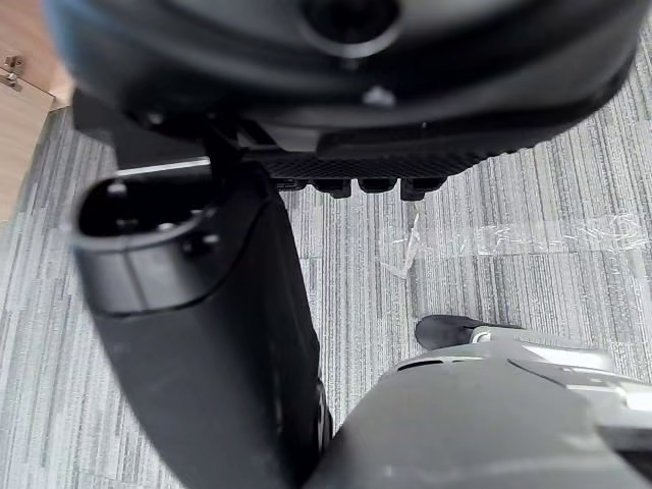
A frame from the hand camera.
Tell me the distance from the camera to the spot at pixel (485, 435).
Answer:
0.064 meters
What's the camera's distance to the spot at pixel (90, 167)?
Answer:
1.001 meters
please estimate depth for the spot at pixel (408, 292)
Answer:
0.631 meters
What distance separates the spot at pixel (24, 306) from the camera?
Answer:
0.975 meters
